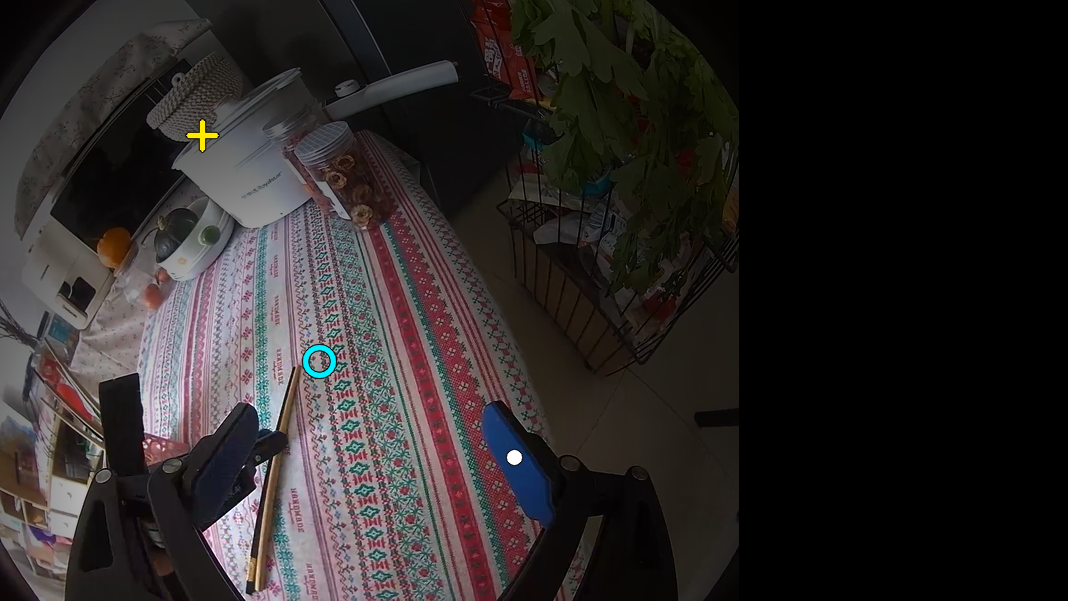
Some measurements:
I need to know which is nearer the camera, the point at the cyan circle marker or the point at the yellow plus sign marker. The point at the cyan circle marker
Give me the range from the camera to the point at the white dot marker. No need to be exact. Around 8 centimetres
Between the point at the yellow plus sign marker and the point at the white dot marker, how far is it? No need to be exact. Around 52 centimetres
